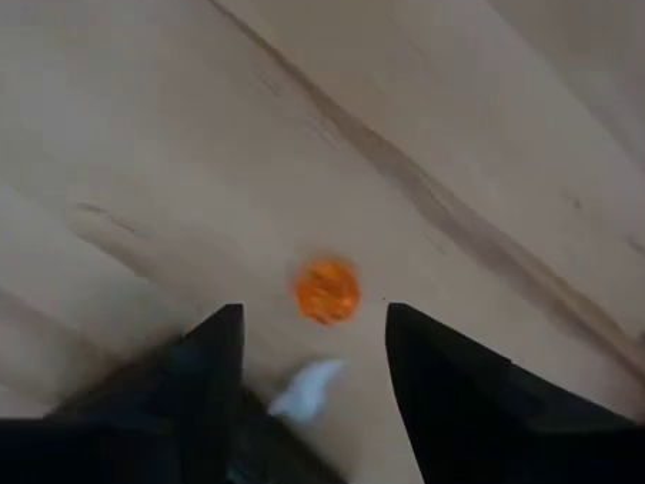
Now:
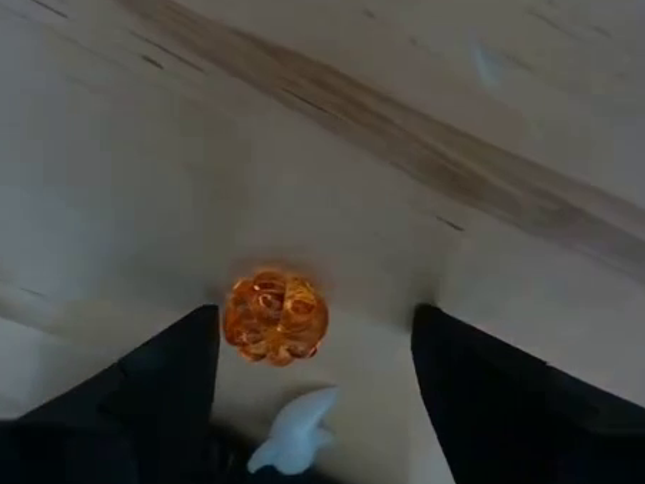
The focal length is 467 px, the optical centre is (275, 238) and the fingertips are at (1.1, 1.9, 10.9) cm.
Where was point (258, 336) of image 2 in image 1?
[316, 300]
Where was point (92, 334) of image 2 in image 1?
[184, 290]
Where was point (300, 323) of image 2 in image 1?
[340, 295]
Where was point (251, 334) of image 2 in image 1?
[307, 299]
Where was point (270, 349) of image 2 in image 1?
[321, 310]
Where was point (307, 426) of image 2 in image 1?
[316, 386]
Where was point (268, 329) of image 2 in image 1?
[319, 297]
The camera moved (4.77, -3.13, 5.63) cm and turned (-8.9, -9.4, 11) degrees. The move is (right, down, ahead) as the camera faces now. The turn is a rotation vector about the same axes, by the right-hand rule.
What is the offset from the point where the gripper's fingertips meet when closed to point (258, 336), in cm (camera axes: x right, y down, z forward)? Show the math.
Match in image 1: (316, 300)
Lens distortion: small
With the camera's turn undone = (316, 300) rotated by (8.9, 9.4, -11) degrees = (399, 212)
Shift in x = 399 − 258 = 141 px
Pixels from centre = 399 − 275 = 124 px
Depth = (focal length × move right − pixels from centre × move ahead) / shift = (467 × 4.77 − 124 × 5.63) / 141 = (2227.59 − 698.12) / 141 = 1529.47 / 141 = 10.8 cm
Right of the camera = (x − centre x) × depth / focal length = (258 − 275) × 10.8 / 467 = -0.4 cm
Down from the camera = (y − centre y) × depth / focal length = (336 − 238) × 10.8 / 467 = 2.3 cm
From the fingertips = (right, down, depth) − fingertips = (-0.4, 2.3, 10.8) − (1.1, 1.9, 10.9) = (-1.5, 0.4, -0.1) cm
Between the fingers? yes
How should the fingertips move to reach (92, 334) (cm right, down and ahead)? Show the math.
Match in image 1: (184, 290)
Lens distortion: small
With the camera's turn undone = (184, 290) rotated by (8.9, 9.4, -11) degrees = (266, 226)
Shift in x = 266 − 92 = 174 px
Pixels from centre = 266 − 275 = -9 px
Depth = (focal length × move right − pixels from centre × move ahead) / shift = (467 × 4.77 − (-9) × 5.63) / 174 = (2227.59 − (-50.67)) / 174 = 2278.26 / 174 = 13.1 cm
Right of the camera = (x − centre x) × depth / focal length = (92 − 275) × 13.1 / 467 = -5.1 cm
Down from the camera = (y − centre y) × depth / focal length = (334 − 238) × 13.1 / 467 = 2.7 cm
From the fingertips = (right, down, depth) − fingertips = (-5.1, 2.7, 13.1) − (1.1, 1.9, 10.9) = (-6.2, 0.8, 2.2) cm
Between the fingers? no
